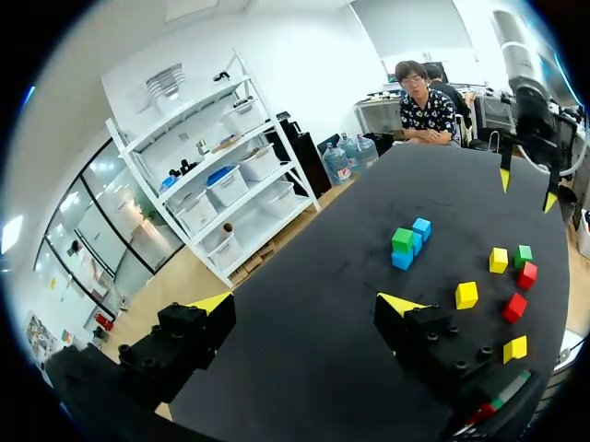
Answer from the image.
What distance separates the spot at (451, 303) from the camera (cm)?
roughly 21.9 cm
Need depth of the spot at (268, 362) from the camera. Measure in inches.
roughly 10.6 in
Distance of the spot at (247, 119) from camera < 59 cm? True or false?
false
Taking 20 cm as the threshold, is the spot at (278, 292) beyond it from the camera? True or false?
true
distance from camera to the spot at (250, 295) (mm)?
roughly 411 mm
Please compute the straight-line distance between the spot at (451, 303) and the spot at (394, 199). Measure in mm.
roughly 309 mm
